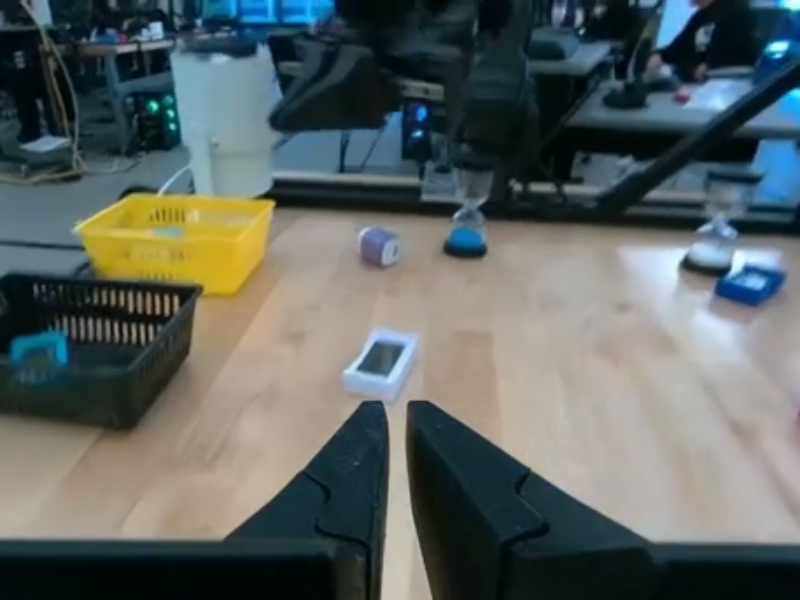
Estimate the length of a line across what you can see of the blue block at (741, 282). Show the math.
Actual span ≈ 4.8 cm
Endpoints: (720, 279), (777, 289)
Span in the image = √((777 − 720)² + (289 − 279)²) = 58 px
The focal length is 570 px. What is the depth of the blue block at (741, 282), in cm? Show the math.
Distance from the camera = focal length × actual span / span in the image = 570 × 4.8 / 58 = 47.2 cm
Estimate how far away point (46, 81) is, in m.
3.569
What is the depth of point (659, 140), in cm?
88.2
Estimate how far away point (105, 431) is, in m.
0.339
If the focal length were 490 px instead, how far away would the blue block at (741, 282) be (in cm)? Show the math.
Distance from the camera = focal length × actual span / span in the image = 490 × 4.8 / 58 = 40.6 cm
